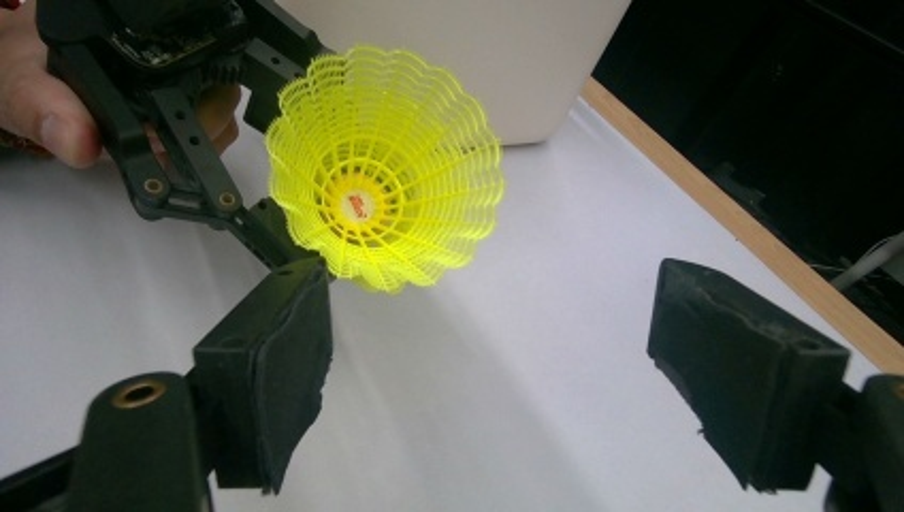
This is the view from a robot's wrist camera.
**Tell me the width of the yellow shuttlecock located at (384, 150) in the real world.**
Approx. 7.2 cm.

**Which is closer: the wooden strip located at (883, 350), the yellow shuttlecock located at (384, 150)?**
The yellow shuttlecock.

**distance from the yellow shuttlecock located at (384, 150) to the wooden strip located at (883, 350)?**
Approx. 45.8 cm.

